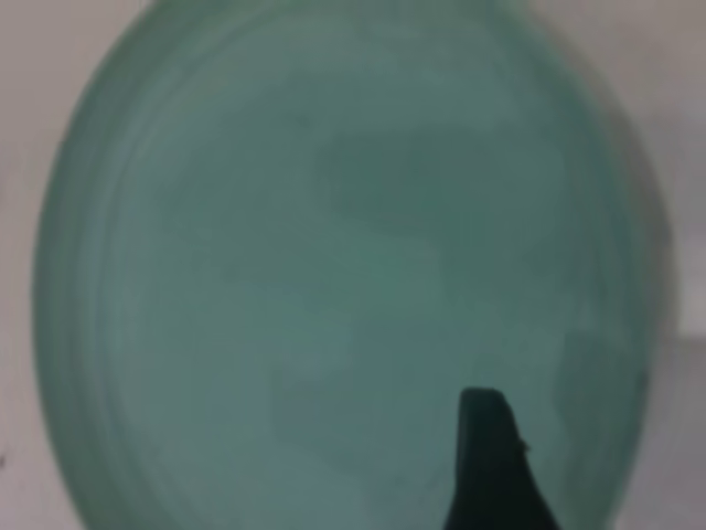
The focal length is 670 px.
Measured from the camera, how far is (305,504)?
0.206 meters

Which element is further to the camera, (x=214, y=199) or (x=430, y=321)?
(x=214, y=199)

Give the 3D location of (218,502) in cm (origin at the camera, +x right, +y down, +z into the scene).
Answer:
(-4.2, 7.7, 22.4)

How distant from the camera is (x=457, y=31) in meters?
0.176

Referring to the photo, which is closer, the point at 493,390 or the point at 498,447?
the point at 498,447

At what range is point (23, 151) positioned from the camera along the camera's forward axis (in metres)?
0.274

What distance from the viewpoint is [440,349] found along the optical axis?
0.182 m

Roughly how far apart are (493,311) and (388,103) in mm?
65

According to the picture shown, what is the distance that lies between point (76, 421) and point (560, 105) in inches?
8.19

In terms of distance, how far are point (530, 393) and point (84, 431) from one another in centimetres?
17.4

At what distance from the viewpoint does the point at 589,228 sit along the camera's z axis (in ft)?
0.531

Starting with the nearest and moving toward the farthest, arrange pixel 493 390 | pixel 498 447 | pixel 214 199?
1. pixel 498 447
2. pixel 493 390
3. pixel 214 199

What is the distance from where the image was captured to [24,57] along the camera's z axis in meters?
0.272

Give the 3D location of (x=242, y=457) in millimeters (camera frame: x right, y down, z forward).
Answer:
(-34, 61, 219)

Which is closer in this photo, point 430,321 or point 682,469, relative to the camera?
point 682,469

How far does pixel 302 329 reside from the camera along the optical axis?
20.5 cm

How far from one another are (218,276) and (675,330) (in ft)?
0.444

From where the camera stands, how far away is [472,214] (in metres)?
0.176

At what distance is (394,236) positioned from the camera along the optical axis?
0.188 metres

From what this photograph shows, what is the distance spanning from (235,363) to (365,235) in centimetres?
6.4

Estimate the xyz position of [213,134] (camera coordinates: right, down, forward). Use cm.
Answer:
(-4.4, -4.5, 22.0)

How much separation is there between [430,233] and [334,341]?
0.044m

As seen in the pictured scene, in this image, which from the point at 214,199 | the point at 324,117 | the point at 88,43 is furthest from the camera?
the point at 88,43
